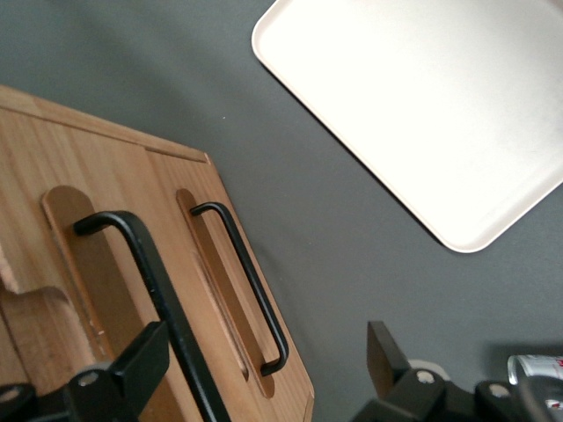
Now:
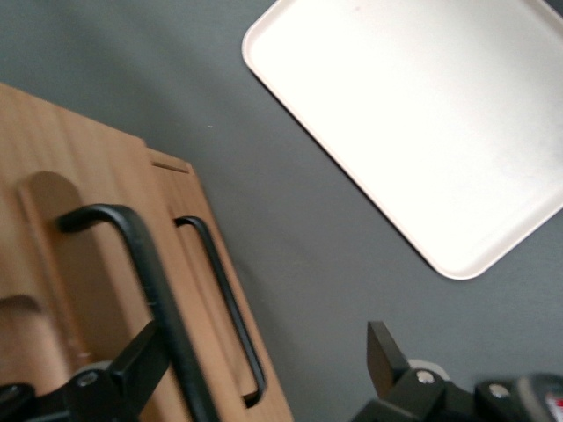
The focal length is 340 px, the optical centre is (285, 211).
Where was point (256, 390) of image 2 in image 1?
[279, 358]
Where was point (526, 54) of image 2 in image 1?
[528, 32]
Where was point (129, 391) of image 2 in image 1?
on the gripper
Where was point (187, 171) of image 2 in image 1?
[205, 161]
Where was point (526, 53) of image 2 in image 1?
[528, 30]
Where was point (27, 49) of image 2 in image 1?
[49, 53]
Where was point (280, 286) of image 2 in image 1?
[296, 265]
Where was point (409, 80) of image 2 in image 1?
[413, 63]
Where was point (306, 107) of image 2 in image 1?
[315, 95]
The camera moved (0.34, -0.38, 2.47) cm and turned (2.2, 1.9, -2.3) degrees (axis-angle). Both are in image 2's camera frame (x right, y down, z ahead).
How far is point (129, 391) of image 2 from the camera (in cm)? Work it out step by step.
Same point in image 1: it moves with the camera, so can't triangulate
Estimated depth: about 10.7 cm
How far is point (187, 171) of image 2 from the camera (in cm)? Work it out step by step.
Same point in image 1: (205, 161)
Lens distortion: small
Corrected for the turn = (205, 161) rotated by (-2.2, -1.9, 2.3) degrees = (195, 171)
Disparity in x = 195 - 187 = 8 px, too small to triangulate
Estimated depth: about 39.6 cm
